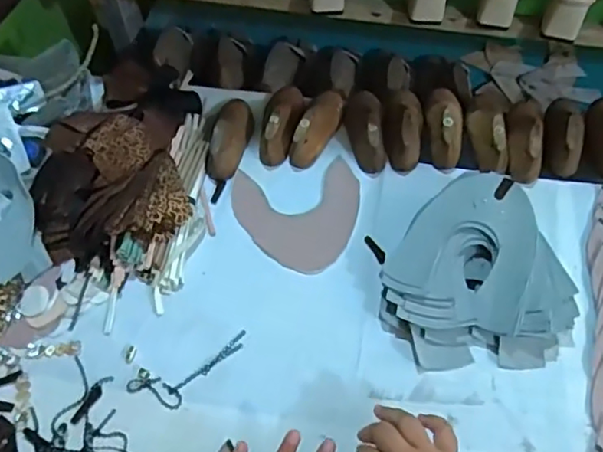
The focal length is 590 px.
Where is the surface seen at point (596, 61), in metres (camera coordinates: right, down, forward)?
(0.552, -0.308, 1.107)

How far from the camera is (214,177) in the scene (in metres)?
0.779

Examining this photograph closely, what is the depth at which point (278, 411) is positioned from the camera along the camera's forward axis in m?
0.626

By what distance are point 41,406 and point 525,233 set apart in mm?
555

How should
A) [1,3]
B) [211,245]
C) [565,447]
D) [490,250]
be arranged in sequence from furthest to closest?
[1,3]
[211,245]
[490,250]
[565,447]

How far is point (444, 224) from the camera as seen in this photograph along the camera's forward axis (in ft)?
2.243

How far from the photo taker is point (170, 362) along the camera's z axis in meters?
0.657

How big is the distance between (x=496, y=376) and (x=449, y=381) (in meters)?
0.053

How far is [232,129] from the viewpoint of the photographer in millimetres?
787

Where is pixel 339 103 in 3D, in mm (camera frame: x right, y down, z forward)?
(53, -174, 843)

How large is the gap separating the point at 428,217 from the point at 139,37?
690mm

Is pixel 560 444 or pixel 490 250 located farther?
pixel 490 250

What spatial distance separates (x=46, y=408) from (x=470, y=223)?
0.504 metres

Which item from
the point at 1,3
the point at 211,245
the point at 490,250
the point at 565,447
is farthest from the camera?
the point at 1,3

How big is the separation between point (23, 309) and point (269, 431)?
31.9cm

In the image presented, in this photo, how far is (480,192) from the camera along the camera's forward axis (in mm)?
679

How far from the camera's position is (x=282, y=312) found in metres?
0.691

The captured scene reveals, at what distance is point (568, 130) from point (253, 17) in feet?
2.231

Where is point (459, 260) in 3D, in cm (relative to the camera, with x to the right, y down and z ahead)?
(18.1, 3.9, 68.0)

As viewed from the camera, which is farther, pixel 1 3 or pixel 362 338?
pixel 1 3

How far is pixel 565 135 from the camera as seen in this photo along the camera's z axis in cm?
75.8

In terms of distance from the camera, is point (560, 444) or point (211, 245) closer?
point (560, 444)

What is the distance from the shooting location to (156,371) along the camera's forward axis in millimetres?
651
